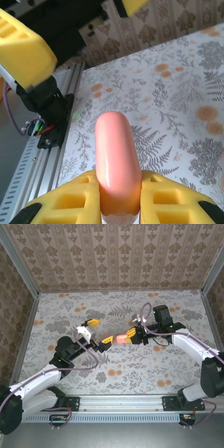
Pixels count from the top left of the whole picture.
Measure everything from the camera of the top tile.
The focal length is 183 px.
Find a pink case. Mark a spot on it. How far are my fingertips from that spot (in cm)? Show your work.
Where the fingertips would meet: at (119, 181), depth ≈ 9.3 cm
Pink case: at (115, 154), depth ≈ 8.3 cm
Forward = object depth − fingertip depth = 8.3 − 9.3 = -1.0 cm
Right of the fingertips ≈ -0.2 cm
Down from the fingertips ≈ -1.6 cm
Total distance = √(forward² + right² + down²) = √((-1.0)² + (-0.2)² + (-1.6)²) = 1.9 cm
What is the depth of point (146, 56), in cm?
60.3
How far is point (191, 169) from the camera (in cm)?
29.5
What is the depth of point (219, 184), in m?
0.27
